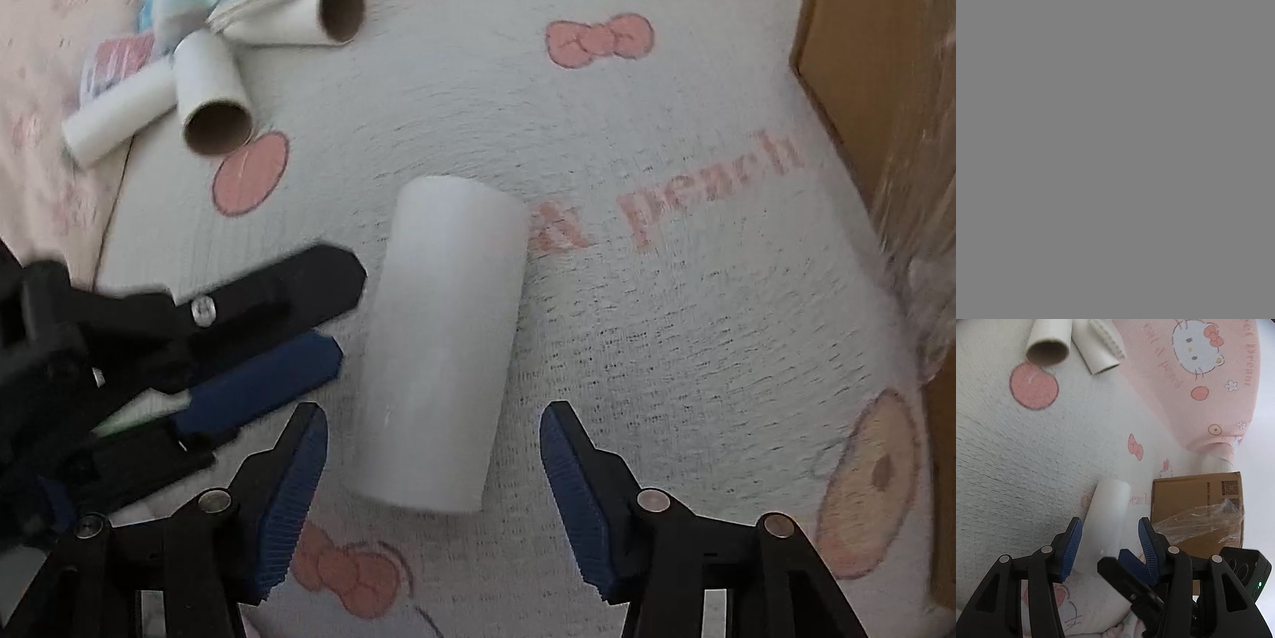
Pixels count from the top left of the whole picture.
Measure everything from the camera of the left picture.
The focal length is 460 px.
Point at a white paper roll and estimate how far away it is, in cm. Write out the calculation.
Position in the image: (442, 339)
Edges: (409, 509), (466, 179)
Apparent size = sqrt((466 - 409)^2 + (509 - 179)^2) = 335 px
True size: about 10.0 cm
Distance = focal length * true size / apparent size = 460 * 10.0 / 335 = 13.7 cm
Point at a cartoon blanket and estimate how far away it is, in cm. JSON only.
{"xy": [651, 309], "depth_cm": 14.0}
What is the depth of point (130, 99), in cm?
25.5
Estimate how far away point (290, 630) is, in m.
0.14
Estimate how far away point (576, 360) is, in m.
0.14
